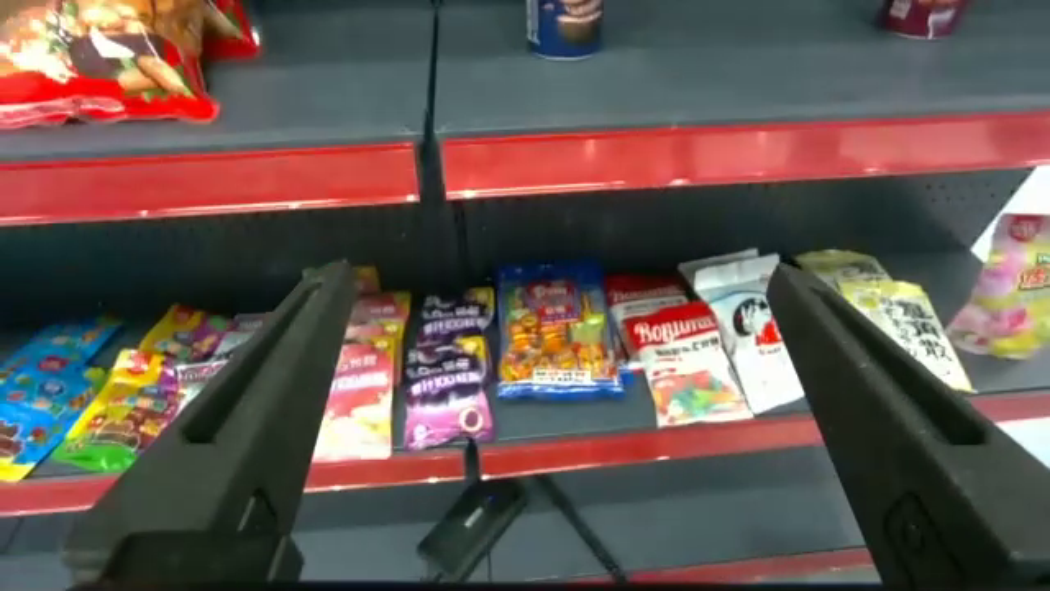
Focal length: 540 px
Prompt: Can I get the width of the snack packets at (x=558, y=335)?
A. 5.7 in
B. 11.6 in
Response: A

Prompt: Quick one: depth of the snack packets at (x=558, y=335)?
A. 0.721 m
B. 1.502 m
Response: A

